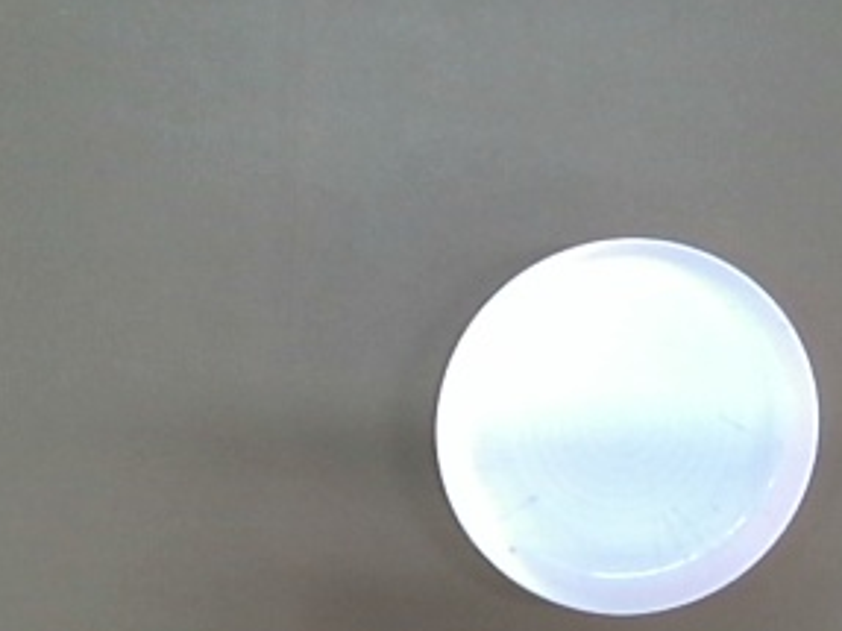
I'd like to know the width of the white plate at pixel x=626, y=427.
18.4 centimetres
